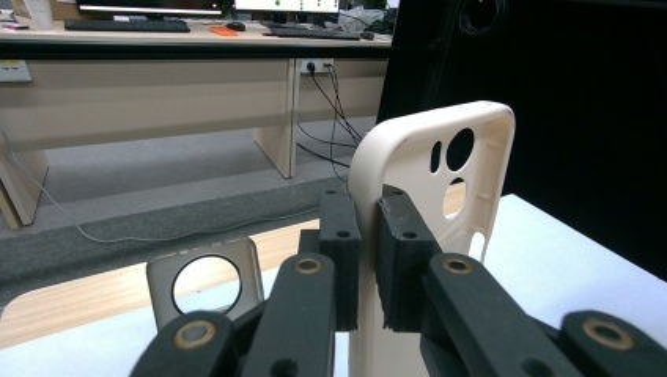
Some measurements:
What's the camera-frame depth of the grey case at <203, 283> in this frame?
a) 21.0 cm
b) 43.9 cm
b
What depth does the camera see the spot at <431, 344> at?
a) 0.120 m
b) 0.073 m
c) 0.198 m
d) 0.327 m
b
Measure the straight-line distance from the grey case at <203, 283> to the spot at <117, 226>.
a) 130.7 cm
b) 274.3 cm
a
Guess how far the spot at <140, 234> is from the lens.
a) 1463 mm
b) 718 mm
a
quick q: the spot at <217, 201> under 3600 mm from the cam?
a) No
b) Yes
b
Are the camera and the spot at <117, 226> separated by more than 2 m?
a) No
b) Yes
a
